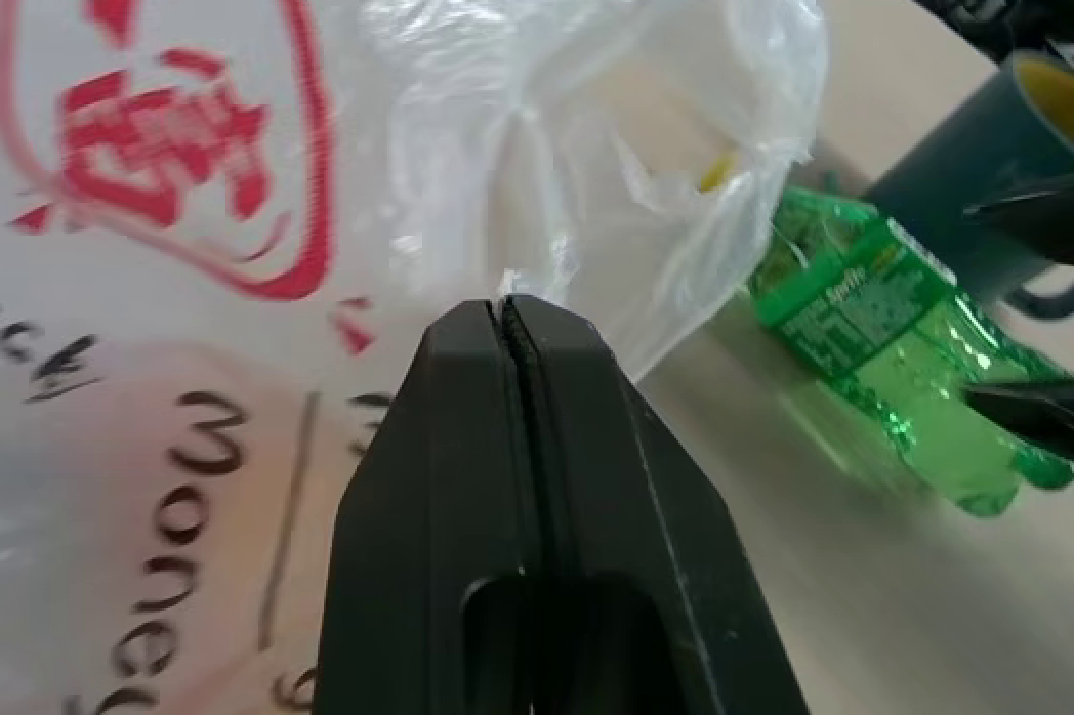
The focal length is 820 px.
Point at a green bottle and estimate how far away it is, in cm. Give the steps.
Pixel: (865, 308)
Edge pixels: (863, 410), (965, 295)
Span in the image = √((965 - 863)² + (410 - 295)²) = 154 px
Real span ≈ 5.1 cm
Depth = focal length × real span / span in the image = 820 × 5.1 / 154 = 27.2 cm
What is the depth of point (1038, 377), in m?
0.260
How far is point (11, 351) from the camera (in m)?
0.126
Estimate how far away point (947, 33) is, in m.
0.537
